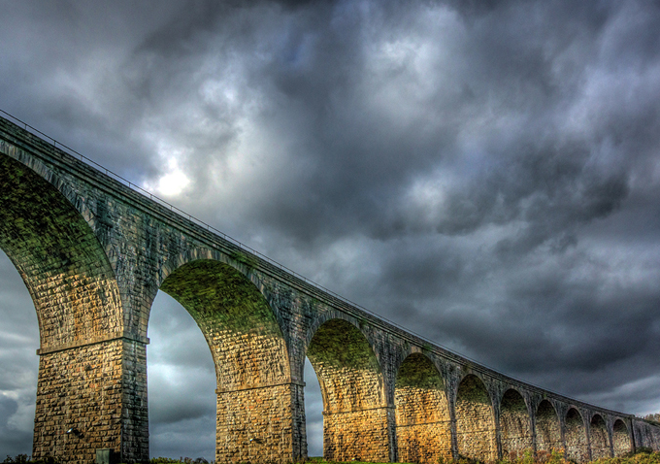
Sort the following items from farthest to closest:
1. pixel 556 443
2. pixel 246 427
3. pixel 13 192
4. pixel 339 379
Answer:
pixel 556 443
pixel 339 379
pixel 246 427
pixel 13 192

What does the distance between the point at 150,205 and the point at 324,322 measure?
13254 millimetres

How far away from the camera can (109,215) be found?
20.5m

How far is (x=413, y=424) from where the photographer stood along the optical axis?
143ft

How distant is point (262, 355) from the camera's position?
2830 centimetres

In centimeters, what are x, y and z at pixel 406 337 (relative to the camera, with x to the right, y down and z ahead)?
(519, 720, 3995)

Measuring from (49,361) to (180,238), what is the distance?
6.59 meters

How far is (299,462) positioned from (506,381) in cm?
3353

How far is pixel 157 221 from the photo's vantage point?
22638 mm

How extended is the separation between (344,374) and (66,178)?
23.2 metres

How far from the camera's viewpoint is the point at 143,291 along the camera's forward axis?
69.1ft

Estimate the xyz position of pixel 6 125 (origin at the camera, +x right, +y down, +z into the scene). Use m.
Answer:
(-9.73, -3.19, 17.34)

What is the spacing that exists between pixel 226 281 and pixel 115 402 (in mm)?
8525

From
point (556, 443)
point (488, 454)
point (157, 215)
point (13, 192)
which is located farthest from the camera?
point (556, 443)

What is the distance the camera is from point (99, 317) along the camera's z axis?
806 inches

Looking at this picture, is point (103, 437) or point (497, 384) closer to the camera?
point (103, 437)

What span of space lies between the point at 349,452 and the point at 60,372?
21.0 metres

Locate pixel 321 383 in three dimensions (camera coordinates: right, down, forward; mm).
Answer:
(-554, 10049, 38585)

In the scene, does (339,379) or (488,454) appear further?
(488,454)

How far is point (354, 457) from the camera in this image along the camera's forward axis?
119ft

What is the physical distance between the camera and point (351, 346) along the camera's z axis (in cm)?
3607

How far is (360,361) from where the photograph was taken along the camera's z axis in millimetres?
36552

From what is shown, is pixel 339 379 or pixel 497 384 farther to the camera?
pixel 497 384
